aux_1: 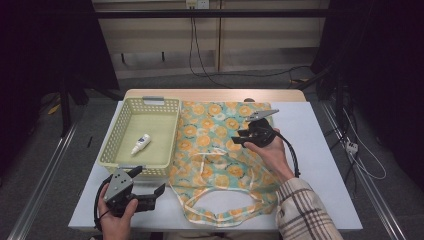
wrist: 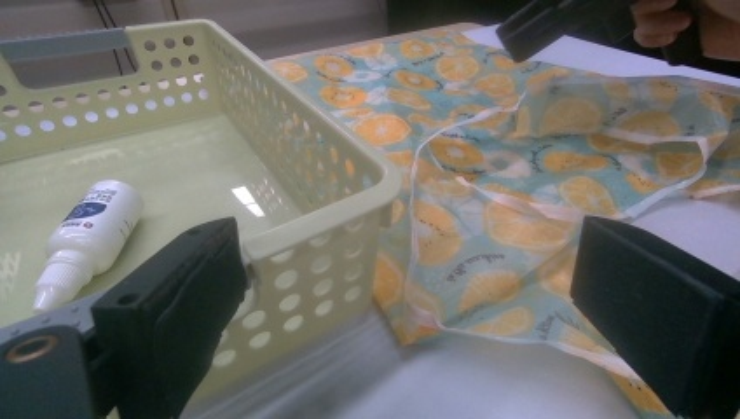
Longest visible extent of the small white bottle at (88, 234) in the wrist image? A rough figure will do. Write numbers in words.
three inches

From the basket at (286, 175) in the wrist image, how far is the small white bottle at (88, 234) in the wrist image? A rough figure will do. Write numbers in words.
five inches

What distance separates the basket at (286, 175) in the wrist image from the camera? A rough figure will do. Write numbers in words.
ten inches

